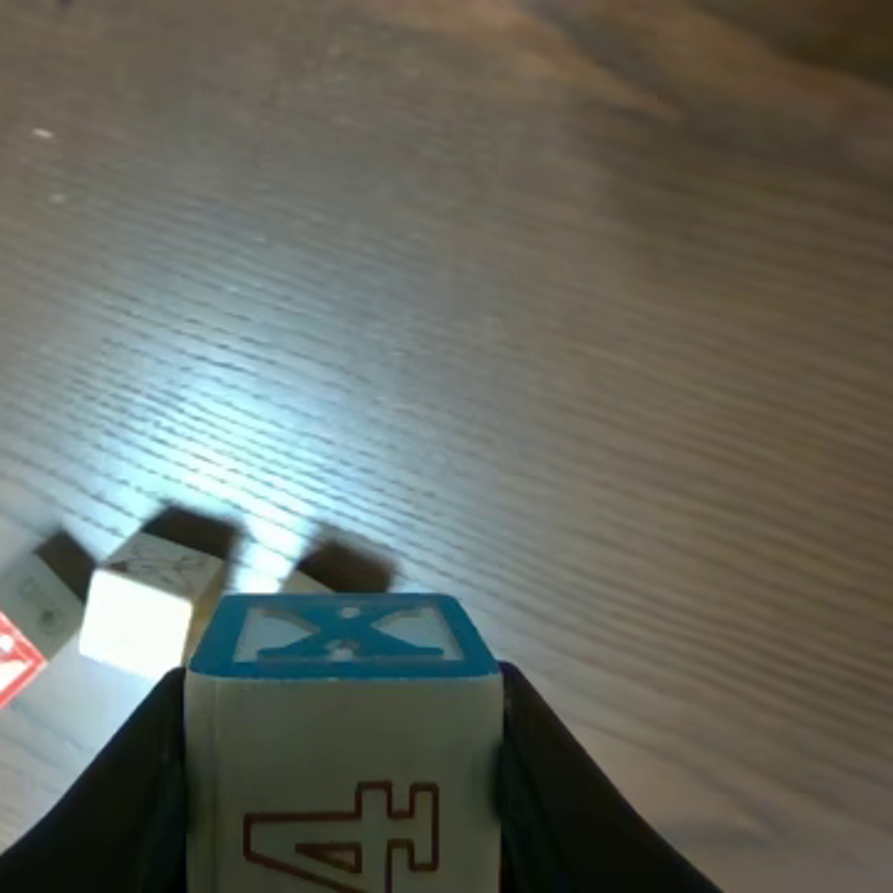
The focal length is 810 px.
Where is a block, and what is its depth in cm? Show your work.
Pixel: (343, 683)
Edges: (187, 744), (497, 744)
Size in pixels = 497 - 187 = 310 px
Real size: about 3.0 cm
Depth = focal length * real size / size in pixels = 810 * 3.0 / 310 = 7.8 cm
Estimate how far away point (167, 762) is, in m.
0.07
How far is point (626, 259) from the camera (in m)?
0.21
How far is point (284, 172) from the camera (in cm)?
21.9
